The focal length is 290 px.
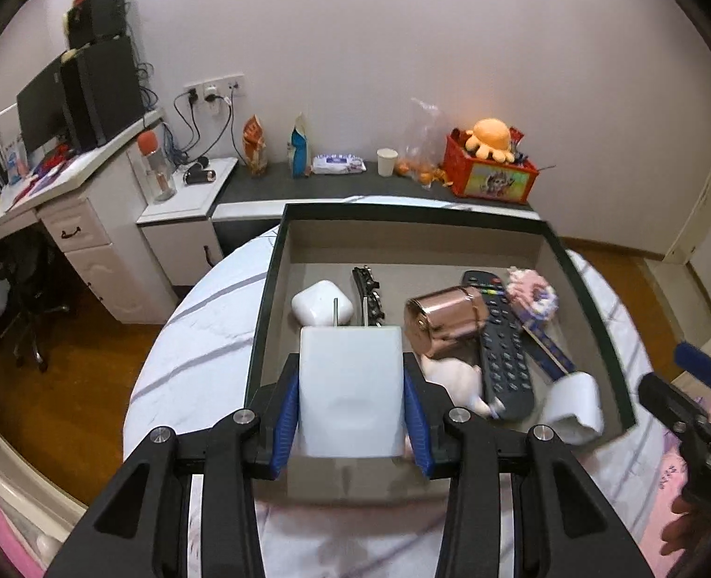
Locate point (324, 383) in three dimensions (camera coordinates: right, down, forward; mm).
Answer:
(-11, 35, 103)

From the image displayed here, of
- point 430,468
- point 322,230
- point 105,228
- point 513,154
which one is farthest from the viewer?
point 513,154

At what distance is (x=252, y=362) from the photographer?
15.2 centimetres

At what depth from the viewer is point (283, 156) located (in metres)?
1.032

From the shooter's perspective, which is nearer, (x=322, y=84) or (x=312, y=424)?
(x=312, y=424)

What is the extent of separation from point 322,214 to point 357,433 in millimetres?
204

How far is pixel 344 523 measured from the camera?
0.460 ft

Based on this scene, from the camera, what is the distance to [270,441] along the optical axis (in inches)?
2.62

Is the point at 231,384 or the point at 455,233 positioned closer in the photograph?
the point at 231,384

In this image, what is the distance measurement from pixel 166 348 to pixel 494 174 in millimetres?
1041

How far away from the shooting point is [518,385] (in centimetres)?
18.5

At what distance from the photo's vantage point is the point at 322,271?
0.888ft

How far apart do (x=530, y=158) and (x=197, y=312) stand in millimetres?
1375

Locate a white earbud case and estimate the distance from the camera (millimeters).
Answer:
(321, 302), 223 millimeters

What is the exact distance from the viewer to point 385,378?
104mm

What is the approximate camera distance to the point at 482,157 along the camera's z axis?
2.768 ft

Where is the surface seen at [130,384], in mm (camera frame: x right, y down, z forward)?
(-883, 380, 834)

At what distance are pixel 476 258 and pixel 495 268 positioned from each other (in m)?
0.025
